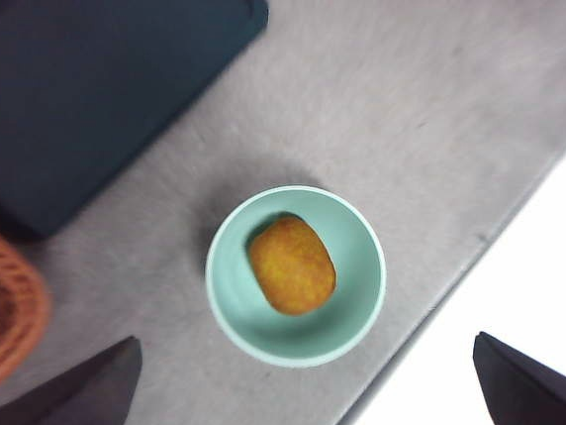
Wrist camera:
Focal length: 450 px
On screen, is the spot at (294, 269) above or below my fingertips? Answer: Above.
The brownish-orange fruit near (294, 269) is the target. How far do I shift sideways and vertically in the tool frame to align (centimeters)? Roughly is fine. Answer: 1cm left / 6cm down.
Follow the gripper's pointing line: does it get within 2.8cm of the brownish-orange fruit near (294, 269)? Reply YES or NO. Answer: NO.
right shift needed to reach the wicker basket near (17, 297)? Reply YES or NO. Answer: NO.
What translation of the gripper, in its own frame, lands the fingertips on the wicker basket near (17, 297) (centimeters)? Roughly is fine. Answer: 17cm left / 6cm down / 13cm forward.
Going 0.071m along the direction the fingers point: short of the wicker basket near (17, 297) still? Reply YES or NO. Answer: YES.
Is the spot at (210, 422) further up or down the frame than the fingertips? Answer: Down.
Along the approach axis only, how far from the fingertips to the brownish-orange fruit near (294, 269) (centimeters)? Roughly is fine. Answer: Roughly 18cm.
